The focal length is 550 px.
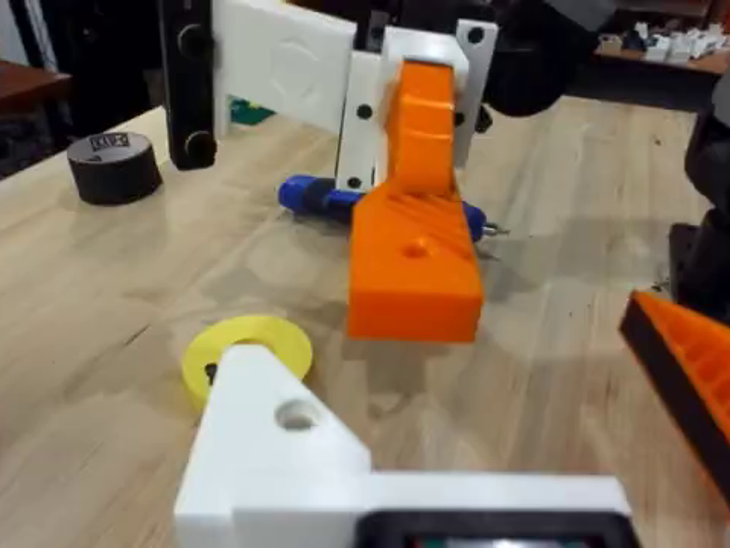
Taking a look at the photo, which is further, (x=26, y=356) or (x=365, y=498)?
(x=26, y=356)

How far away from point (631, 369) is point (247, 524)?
1.218 feet

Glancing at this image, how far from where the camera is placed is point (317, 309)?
453 mm

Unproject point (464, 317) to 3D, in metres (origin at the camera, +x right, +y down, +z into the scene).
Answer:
(0.028, 0.012, 0.154)

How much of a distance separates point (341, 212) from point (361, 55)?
0.282m

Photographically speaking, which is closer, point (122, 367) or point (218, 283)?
point (122, 367)

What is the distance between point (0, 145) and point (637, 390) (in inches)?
137.37

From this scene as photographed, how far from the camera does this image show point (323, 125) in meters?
0.309

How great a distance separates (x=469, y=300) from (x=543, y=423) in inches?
9.62

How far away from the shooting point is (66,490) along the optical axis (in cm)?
31.8

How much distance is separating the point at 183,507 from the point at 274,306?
13.58 inches

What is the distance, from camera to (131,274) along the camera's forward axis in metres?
0.491

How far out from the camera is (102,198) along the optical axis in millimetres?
589

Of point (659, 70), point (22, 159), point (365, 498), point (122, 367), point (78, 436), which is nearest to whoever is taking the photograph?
point (365, 498)

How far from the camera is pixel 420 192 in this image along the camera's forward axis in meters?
0.194

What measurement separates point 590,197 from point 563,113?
0.272 m

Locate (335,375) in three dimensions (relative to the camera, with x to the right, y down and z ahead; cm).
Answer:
(-2.1, 7.2, 39.4)

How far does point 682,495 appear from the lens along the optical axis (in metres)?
0.318

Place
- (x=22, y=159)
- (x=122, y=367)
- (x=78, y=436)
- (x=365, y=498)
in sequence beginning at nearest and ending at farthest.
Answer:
(x=365, y=498) < (x=78, y=436) < (x=122, y=367) < (x=22, y=159)

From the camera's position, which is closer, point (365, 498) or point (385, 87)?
point (365, 498)

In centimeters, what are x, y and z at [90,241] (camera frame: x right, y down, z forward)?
(-26.4, -3.1, 53.5)

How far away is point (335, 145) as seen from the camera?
2.394ft

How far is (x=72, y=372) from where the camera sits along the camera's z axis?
0.395 m
